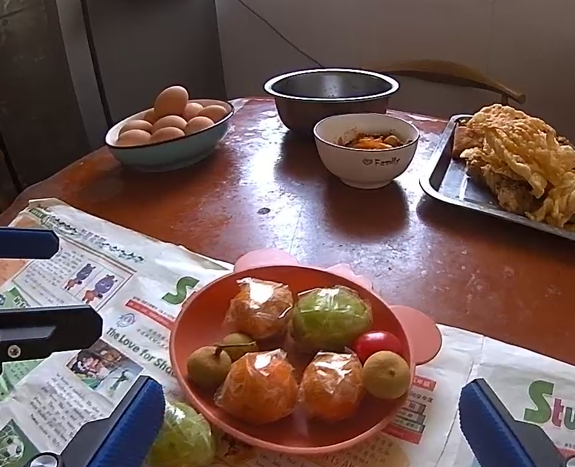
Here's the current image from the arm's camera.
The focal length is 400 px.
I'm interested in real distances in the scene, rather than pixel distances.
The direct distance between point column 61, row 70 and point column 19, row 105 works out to 10 inches.
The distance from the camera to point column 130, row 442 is 3 inches.
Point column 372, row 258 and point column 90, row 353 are 10 inches apart.
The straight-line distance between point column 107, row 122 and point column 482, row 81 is 40 inches.
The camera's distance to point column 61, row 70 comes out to 29 inches.
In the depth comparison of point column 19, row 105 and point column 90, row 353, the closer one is point column 90, row 353.
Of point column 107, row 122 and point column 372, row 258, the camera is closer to point column 372, row 258.
